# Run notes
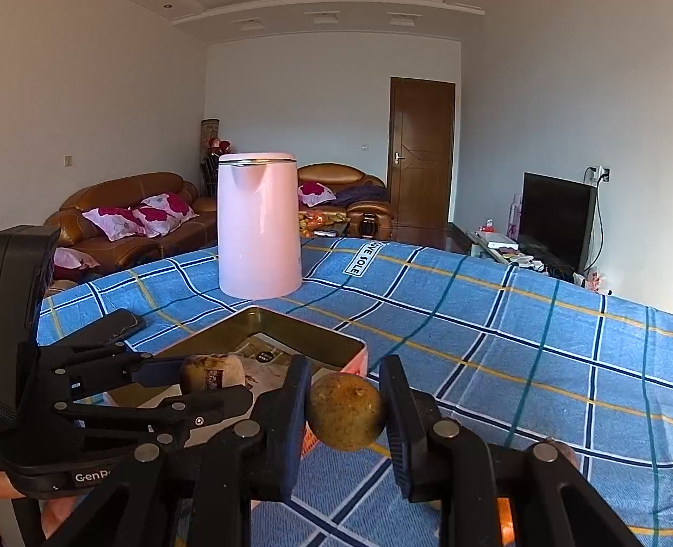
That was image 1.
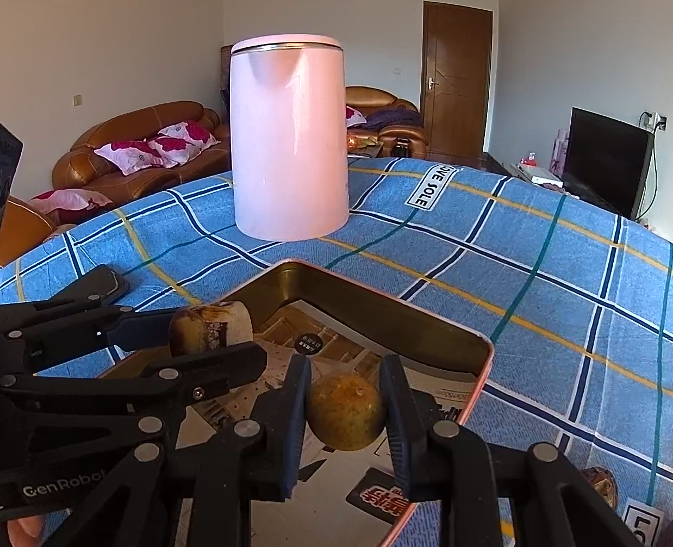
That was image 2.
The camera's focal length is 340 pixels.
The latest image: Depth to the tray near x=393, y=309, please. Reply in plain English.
Seen from the camera, the tray near x=393, y=309 lies at a depth of 197 mm.
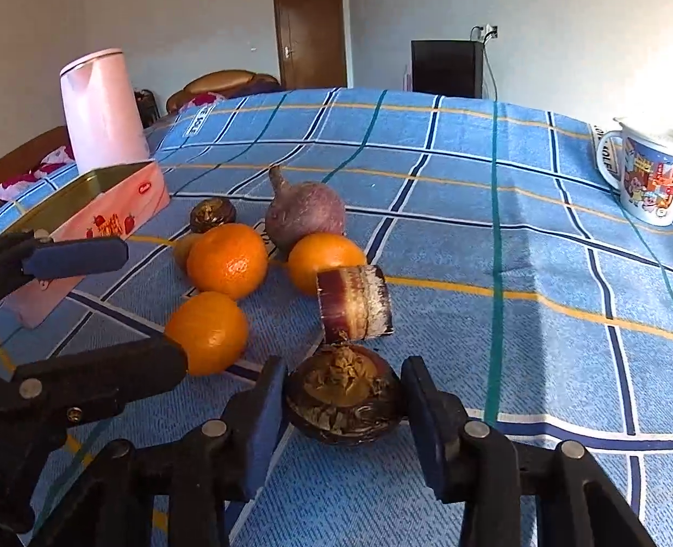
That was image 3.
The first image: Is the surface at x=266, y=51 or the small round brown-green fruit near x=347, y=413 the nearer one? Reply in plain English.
Comparing the surface at x=266, y=51 with the small round brown-green fruit near x=347, y=413, the nearer to the camera is the small round brown-green fruit near x=347, y=413.
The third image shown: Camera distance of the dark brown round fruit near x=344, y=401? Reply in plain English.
The distance from the camera to the dark brown round fruit near x=344, y=401 is 99 mm.
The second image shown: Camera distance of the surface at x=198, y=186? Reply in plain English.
The distance from the camera to the surface at x=198, y=186 is 420 mm.
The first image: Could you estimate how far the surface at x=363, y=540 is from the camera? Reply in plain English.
The depth of the surface at x=363, y=540 is 156 mm.
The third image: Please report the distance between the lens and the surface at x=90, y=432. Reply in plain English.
The photo places the surface at x=90, y=432 at a depth of 112 mm.
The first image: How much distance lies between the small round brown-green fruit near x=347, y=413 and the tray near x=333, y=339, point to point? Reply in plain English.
In the real scene, the small round brown-green fruit near x=347, y=413 and the tray near x=333, y=339 are separated by 233 mm, point to point.
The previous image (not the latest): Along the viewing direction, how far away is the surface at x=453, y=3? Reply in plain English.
The surface at x=453, y=3 has a depth from the camera of 2910 mm.
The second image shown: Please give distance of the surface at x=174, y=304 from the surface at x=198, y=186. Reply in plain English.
Measured in 3D, the distance from the surface at x=174, y=304 to the surface at x=198, y=186 is 228 mm.
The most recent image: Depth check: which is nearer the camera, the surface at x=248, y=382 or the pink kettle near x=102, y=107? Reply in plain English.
Looking at the surface at x=248, y=382 and the pink kettle near x=102, y=107, the camera sits closer to the surface at x=248, y=382.
